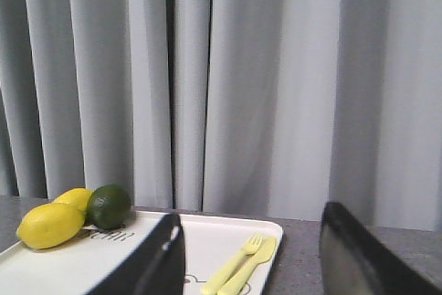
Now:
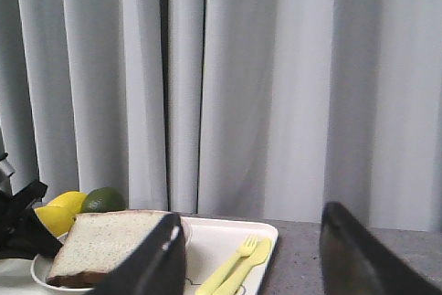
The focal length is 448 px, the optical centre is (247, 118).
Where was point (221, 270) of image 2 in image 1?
[227, 268]
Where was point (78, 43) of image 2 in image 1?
[85, 41]
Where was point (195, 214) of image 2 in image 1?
[201, 211]
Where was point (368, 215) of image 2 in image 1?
[373, 215]
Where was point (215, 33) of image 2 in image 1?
[221, 31]
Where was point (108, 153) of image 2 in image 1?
[113, 151]
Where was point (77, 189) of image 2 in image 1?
[83, 186]
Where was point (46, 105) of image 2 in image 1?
[52, 103]
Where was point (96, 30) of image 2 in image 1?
[102, 28]
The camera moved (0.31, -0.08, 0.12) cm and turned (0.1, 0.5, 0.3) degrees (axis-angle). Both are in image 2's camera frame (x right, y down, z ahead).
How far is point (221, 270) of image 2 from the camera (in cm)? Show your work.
Match in image 1: (227, 268)
Lens distortion: small
With the camera's turn undone = (227, 268) rotated by (-0.1, -0.5, -0.3) degrees = (224, 269)
Parallax in x = 224 - 221 = 3 px, too small to triangulate
Estimated depth ~ 58.2 cm
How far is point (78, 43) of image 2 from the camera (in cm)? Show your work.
Match in image 1: (85, 41)
Lens distortion: small
With the camera's turn undone = (85, 41) rotated by (-0.1, -0.5, -0.3) degrees = (80, 42)
Parallax in x = 80 - 78 = 2 px, too small to triangulate
Estimated depth ~ 77.8 cm
